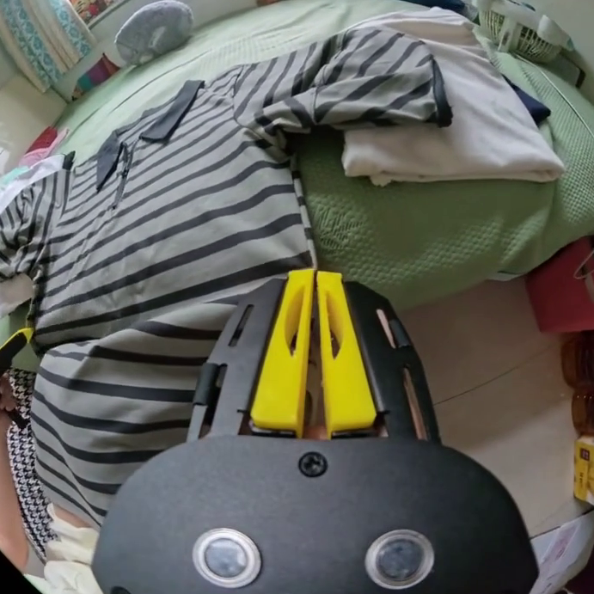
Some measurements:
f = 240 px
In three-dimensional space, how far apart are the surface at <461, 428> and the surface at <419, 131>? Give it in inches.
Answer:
30.3in
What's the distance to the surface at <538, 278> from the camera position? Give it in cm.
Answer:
52.4cm
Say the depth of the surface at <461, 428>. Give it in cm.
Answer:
55.3cm
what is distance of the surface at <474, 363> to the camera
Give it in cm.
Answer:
59.0cm
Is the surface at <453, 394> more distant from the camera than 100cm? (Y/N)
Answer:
N
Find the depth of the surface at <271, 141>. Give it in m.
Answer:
0.219m
